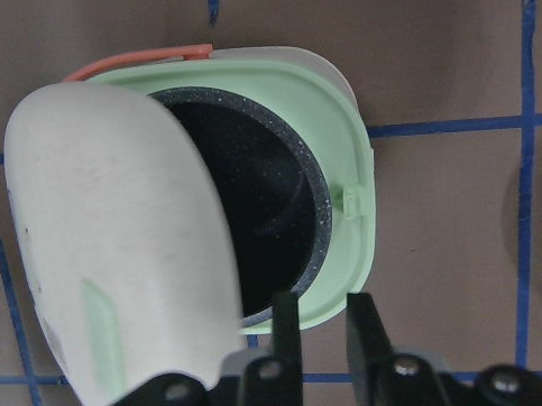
How much do the fingers need to go left or right to get in line with the dark inner pot at column 259, row 205 (centimetres)? Count right as positive. Answer: -3.0
How far must I push the gripper forward so the fingertips line up with the dark inner pot at column 259, row 205 (centimetres)? Answer: 21.2
